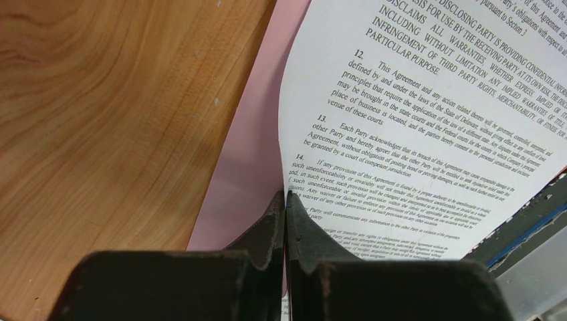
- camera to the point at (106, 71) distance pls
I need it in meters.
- ~0.097 m.
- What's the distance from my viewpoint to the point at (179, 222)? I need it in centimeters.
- ~14.7 cm.
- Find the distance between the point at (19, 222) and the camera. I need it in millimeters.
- ~119 mm.
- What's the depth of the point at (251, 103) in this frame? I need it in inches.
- ~4.7 in.
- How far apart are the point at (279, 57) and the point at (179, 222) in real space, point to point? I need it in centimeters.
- ~9.5 cm.
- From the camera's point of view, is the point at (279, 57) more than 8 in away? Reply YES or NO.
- NO.
